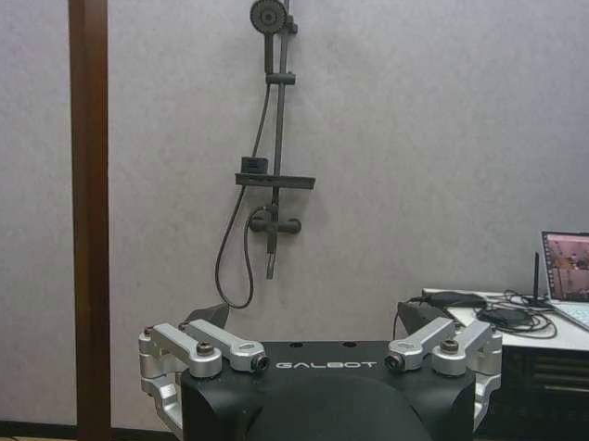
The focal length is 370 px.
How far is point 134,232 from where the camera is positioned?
4.632 ft

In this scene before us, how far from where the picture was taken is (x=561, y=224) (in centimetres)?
135.0

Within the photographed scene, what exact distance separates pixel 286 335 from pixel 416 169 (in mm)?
808

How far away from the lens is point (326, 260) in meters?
1.394

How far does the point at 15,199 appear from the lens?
4.673 feet

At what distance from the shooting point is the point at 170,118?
1.374 metres

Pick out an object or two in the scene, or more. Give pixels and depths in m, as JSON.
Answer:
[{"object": "clothes rack", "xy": [89, 212], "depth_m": 0.544}]

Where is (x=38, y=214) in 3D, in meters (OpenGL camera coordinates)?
(-1.006, 0.024, -1.424)

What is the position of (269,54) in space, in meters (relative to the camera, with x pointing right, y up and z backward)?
(-0.085, 0.563, -1.239)

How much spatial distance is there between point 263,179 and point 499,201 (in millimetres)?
879

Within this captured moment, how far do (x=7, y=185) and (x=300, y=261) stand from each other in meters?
1.182

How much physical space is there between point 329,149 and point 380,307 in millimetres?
633

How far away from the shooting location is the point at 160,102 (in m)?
1.371

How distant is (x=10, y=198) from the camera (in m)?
1.425

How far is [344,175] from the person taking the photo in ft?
4.484
